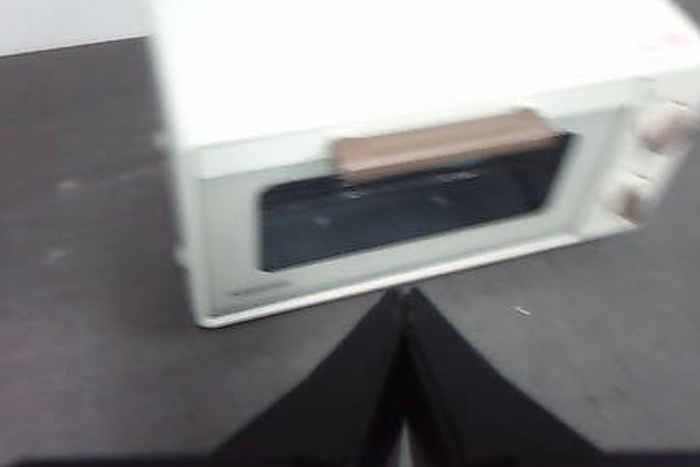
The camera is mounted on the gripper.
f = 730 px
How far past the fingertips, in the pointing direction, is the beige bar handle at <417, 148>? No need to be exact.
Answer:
29 centimeters.
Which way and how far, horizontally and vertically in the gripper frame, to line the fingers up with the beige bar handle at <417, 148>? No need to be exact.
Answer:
1 centimeter right, 7 centimeters down.
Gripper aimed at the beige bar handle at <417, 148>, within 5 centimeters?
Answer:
No.
